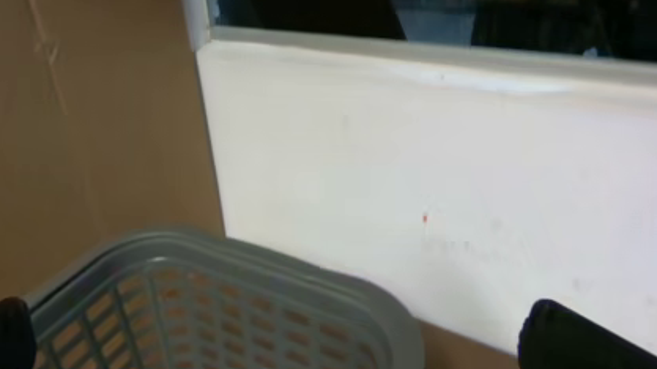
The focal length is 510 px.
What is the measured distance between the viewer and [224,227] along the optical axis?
878 mm

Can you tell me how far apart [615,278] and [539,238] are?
81mm

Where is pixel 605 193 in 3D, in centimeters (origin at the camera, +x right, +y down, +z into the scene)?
(27.5, 0.7, 54.4)

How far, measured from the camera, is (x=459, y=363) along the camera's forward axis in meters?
0.690

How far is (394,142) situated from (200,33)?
0.324m

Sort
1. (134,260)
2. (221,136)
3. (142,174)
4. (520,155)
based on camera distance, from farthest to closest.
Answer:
(221,136)
(142,174)
(520,155)
(134,260)

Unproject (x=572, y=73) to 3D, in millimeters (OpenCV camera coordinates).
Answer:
(239, -111, 524)

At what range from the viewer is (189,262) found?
460mm

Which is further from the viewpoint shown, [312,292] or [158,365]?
[158,365]

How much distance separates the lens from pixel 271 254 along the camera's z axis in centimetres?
43.1

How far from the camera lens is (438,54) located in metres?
0.590

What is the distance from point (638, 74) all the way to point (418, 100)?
0.208 metres

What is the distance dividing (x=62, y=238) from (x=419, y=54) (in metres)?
0.479

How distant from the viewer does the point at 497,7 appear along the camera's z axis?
550mm

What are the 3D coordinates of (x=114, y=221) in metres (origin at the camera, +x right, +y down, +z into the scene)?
(-0.285, 0.049, 0.657)

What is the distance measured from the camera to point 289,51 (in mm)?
658

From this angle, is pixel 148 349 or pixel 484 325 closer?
pixel 148 349

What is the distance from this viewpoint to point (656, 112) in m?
0.489

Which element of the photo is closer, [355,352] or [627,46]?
[355,352]

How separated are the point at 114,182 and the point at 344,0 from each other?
374mm

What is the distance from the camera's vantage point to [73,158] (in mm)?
579

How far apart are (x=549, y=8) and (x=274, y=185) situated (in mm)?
427

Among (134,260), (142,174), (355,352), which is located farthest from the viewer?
(142,174)
